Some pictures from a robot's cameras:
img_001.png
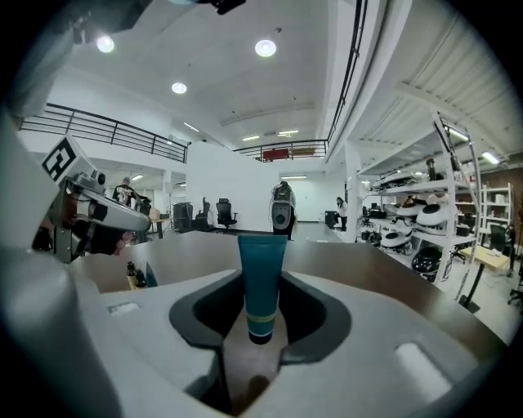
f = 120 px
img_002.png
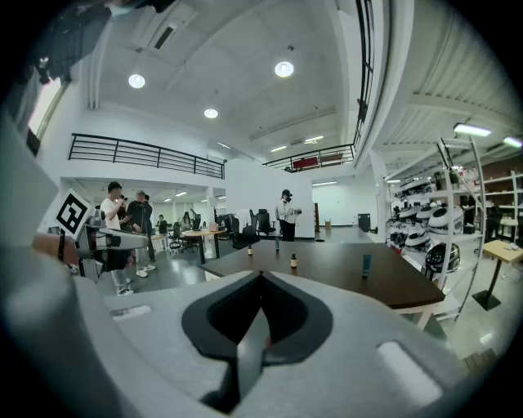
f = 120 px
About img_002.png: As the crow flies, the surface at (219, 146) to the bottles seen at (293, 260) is 8.3 meters.
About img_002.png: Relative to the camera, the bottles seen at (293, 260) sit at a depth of 0.6 meters.
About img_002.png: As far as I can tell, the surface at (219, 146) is 7.0 meters from the camera.
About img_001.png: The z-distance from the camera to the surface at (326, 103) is 3.5 meters.
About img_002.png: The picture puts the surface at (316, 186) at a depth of 5.5 meters.
